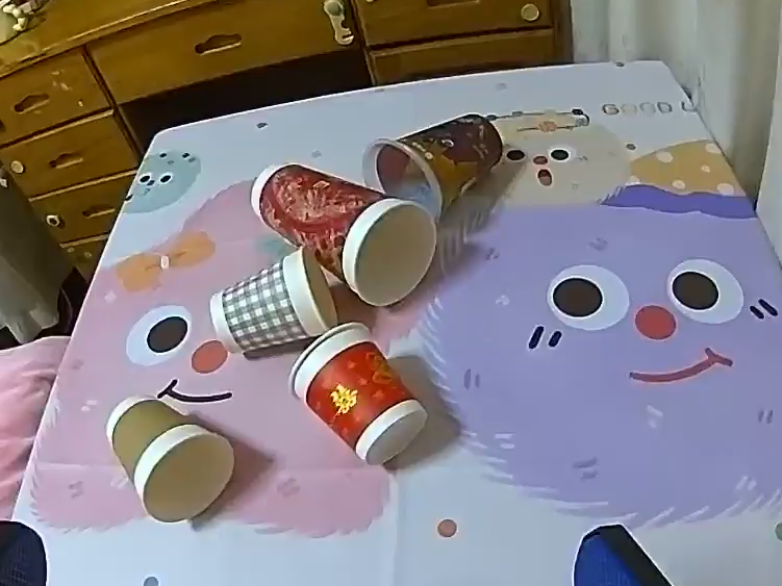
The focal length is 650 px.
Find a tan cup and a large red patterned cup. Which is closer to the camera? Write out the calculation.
Tan cup: pixel (176, 464), depth ~ 52.2 cm
Large red patterned cup: pixel (373, 238), depth ~ 59.5 cm
Depths: 52.2 < 59.5
Closer: tan cup
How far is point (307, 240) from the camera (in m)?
0.64
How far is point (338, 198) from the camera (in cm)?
62.3
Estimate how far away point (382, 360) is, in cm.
53.5
